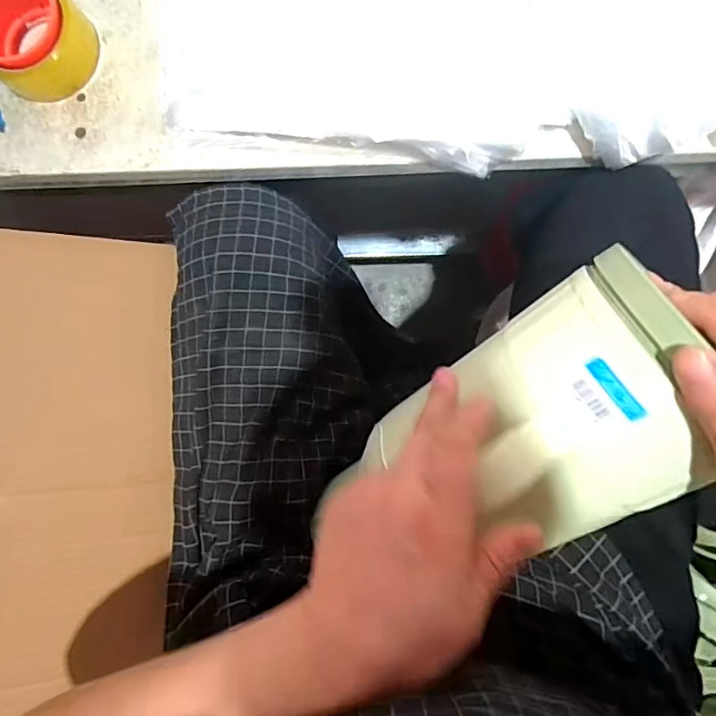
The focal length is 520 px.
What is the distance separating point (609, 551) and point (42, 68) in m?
0.58

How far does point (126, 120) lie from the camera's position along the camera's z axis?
0.43 metres

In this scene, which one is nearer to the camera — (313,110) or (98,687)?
(98,687)

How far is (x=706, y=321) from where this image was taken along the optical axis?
0.844 feet

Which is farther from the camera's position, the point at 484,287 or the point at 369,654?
the point at 484,287

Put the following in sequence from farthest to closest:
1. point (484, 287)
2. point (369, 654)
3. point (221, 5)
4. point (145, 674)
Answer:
point (484, 287) → point (221, 5) → point (145, 674) → point (369, 654)

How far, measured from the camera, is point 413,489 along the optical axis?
10.73 inches

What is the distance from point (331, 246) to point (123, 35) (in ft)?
0.86

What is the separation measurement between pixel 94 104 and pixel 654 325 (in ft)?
1.50

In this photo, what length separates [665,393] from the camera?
26.0 cm

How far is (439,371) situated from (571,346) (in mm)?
87

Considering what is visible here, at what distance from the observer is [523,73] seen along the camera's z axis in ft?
1.34

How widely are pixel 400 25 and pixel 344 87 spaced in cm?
6.7

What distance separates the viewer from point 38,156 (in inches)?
16.93

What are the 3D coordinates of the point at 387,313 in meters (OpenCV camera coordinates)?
(0.057, -0.094, 1.057)

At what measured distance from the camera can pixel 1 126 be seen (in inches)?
16.75

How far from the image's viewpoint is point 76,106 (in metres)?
0.43

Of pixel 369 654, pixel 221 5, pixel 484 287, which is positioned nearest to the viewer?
pixel 369 654

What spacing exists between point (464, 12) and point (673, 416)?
13.50 inches

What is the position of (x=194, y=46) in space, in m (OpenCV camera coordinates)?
(-0.131, -0.250, 0.390)

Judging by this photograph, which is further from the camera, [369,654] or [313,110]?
[313,110]

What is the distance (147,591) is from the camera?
49.5 cm

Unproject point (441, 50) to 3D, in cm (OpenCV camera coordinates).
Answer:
(6.8, -25.0, 40.8)
